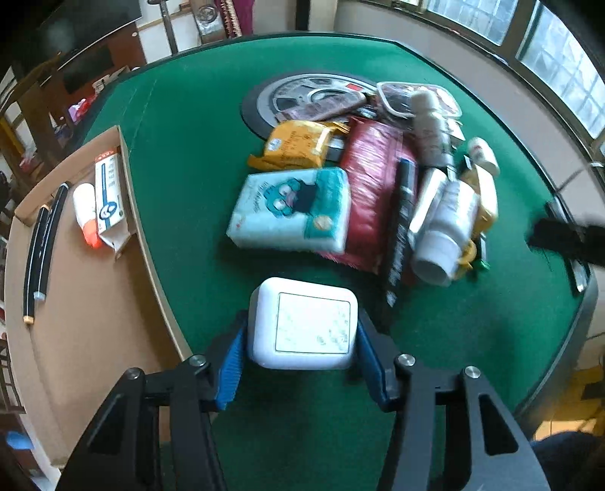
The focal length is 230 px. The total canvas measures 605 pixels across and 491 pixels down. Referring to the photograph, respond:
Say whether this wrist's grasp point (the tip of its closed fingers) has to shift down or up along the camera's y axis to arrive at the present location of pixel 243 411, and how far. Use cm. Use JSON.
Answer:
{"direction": "down", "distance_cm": 6.8}

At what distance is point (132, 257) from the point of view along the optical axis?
0.151 metres

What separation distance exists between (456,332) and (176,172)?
0.290m

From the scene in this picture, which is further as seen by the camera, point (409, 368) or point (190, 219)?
point (190, 219)

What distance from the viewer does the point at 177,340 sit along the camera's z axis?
5.15 inches

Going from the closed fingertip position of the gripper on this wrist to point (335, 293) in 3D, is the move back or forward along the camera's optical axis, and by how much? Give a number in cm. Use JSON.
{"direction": "back", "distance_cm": 2.3}

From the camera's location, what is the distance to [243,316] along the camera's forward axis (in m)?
0.109

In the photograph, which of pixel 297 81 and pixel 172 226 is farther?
pixel 297 81

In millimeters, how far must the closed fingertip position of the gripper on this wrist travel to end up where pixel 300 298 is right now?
34

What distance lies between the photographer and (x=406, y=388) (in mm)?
65

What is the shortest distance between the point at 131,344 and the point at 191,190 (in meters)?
0.140

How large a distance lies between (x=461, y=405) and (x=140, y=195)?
0.904 feet

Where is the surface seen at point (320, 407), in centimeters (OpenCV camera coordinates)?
(1.2, 10.0, 12.8)

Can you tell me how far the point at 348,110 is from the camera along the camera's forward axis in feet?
0.731

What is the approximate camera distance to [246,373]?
13.5cm

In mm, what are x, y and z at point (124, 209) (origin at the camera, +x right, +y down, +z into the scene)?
(-145, -37, 146)

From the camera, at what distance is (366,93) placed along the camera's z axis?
22.8 centimetres

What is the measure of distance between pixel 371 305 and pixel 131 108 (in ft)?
1.491

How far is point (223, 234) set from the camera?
0.172 metres

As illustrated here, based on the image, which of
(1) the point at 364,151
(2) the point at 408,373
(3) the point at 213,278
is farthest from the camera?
(1) the point at 364,151

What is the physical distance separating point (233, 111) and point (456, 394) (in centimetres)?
32.1

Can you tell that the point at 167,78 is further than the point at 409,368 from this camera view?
Yes

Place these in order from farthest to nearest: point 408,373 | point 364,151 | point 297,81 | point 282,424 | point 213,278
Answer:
point 297,81 → point 364,151 → point 213,278 → point 282,424 → point 408,373

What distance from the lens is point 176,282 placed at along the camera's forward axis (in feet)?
0.510

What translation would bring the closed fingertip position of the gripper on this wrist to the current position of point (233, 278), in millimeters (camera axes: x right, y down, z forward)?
(-49, -18, 29)

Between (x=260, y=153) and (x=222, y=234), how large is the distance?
9.2cm

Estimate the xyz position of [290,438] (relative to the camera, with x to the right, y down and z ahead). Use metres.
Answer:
(-0.007, 0.122, 0.118)
